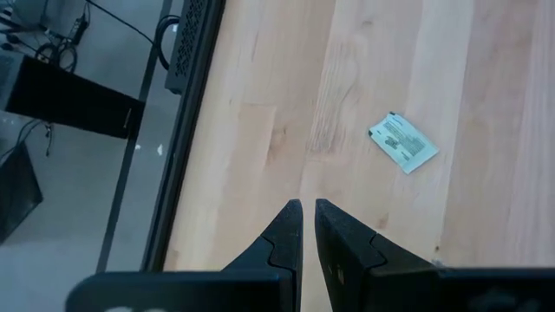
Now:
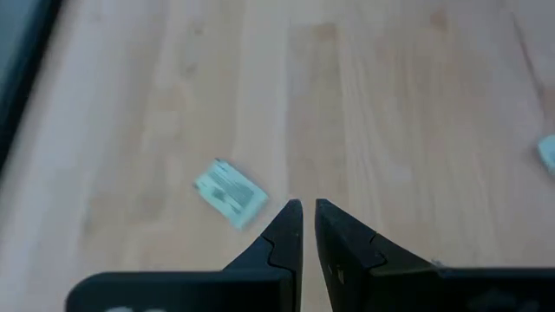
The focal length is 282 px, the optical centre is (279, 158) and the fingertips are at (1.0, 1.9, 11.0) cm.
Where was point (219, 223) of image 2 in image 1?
[388, 166]
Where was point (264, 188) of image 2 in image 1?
[435, 142]
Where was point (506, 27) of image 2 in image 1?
out of view
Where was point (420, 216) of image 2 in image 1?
out of view
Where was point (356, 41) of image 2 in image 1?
out of view
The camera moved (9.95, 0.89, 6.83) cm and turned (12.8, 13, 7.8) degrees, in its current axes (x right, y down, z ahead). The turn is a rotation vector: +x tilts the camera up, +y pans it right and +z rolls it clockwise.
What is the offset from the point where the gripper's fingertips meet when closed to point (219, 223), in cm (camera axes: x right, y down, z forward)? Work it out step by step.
Match in image 1: (388, 166)
Lens distortion: small
With the camera's turn undone = (388, 166) rotated by (-12.8, -13, -7.8) degrees = (325, 218)
Parallax in x = 325 - 219 = 106 px
Pixels from centre = 325 - 279 = 46 px
Depth = (focal length * move right - pixels from centre * move ahead) / parallax = (282 * 9.95 - 46 * 6.83) / 106 = (2805.9 - 314.18) / 106 = 2491.72 / 106 = 23.5 cm
Right of the camera = (x - centre x) * depth / focal length = (219 - 279) * 23.5 / 282 = -5.0 cm
Down from the camera = (y - centre y) * depth / focal length = (223 - 158) * 23.5 / 282 = 5.4 cm
Offset = (right, down, depth) - fingertips = (-5.0, 5.4, 23.5) - (1.0, 1.9, 11.0) = (-6.0, 3.5, 12.5) cm
Is that point where the fingertips would close? no
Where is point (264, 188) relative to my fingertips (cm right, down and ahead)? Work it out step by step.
Match in image 1: (435, 142)
Lens distortion: small
With the camera's turn undone = (435, 142) rotated by (-12.8, -13, -7.8) degrees = (361, 189)
Parallax in x = 361 - 264 = 97 px
Pixels from centre = 361 - 279 = 82 px
Depth = (focal length * move right - pixels from centre * move ahead) / parallax = (282 * 9.95 - 82 * 6.83) / 97 = (2805.9 - 560.06) / 97 = 2245.84 / 97 = 23.2 cm
Right of the camera = (x - centre x) * depth / focal length = (264 - 279) * 23.2 / 282 = -1.2 cm
Down from the camera = (y - centre y) * depth / focal length = (188 - 158) * 23.2 / 282 = 2.5 cm
Offset = (right, down, depth) - fingertips = (-1.2, 2.5, 23.2) - (1.0, 1.9, 11.0) = (-2.2, 0.6, 12.2) cm
Is that point where the fingertips would close? no
